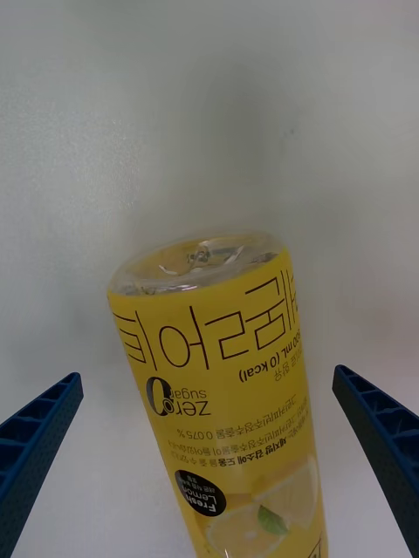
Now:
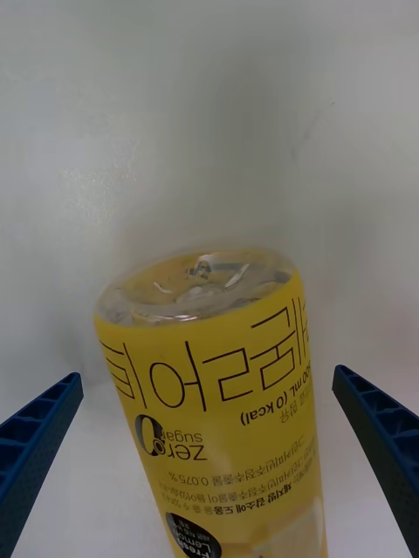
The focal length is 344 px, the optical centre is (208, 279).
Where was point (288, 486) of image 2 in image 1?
[283, 440]
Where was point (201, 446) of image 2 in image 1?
[205, 402]
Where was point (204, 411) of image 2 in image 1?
[207, 369]
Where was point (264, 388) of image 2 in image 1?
[259, 348]
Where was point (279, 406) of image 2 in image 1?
[273, 365]
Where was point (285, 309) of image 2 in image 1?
[275, 279]
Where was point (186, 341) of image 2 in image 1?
[190, 306]
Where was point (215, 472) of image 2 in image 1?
[218, 426]
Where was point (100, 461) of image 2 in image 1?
[112, 439]
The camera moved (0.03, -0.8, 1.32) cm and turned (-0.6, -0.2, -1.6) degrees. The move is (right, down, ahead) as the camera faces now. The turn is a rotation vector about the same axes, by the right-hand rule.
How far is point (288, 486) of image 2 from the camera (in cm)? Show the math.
In image 1: (283, 440)
Lens distortion: small
Corrected for the turn = (283, 440) rotated by (0.6, 0.2, 1.6) degrees = (279, 438)
Shift in y = 438 − 486 = -48 px
Pixels from centre = 438 − 279 = 159 px
Depth = (focal length × move down − pixels from centre × move ahead) ÷ shift = (344 × (-0.8) − 159 × 1.32) ÷ (-48) = (-275.2 − 209.88) ÷ (-48) = -485.08 ÷ (-48) = 10.1 cm
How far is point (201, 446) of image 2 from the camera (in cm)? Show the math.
In image 1: (205, 402)
Lens distortion: small
Corrected for the turn = (205, 402) rotated by (0.6, 0.2, 1.6) degrees = (203, 398)
Shift in y = 398 − 446 = -48 px
Pixels from centre = 398 − 279 = 119 px
Depth = (focal length × move down − pixels from centre × move ahead) ÷ shift = (344 × (-0.8) − 119 × 1.32) ÷ (-48) = (-275.2 − 157.08) ÷ (-48) = -432.28 ÷ (-48) = 9.0 cm
